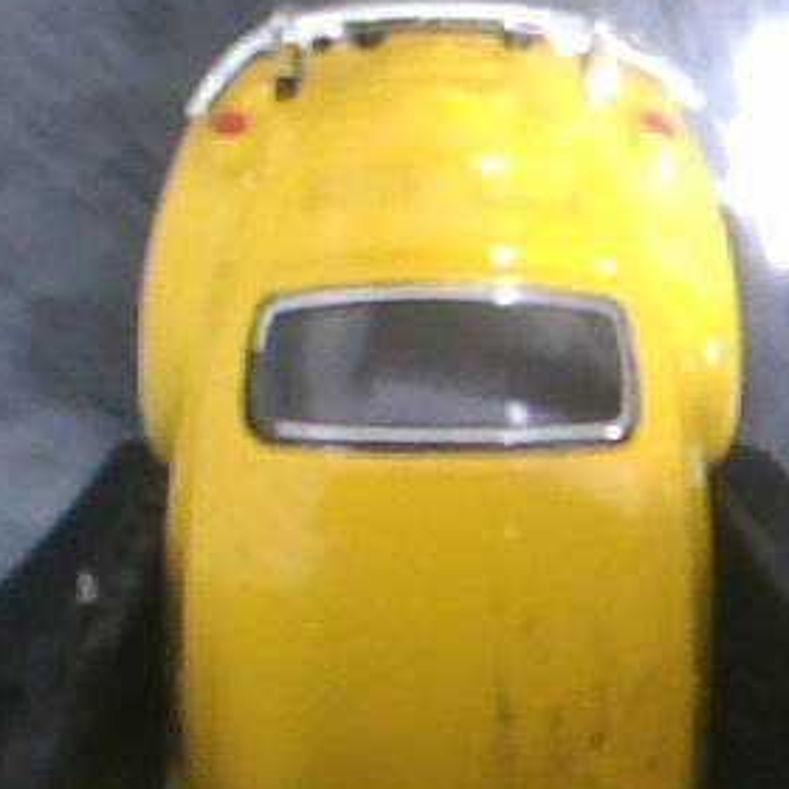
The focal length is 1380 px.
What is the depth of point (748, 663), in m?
0.095
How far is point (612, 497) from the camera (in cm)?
9.1
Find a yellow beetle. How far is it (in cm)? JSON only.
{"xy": [440, 331], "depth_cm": 9.6}
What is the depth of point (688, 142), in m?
0.112
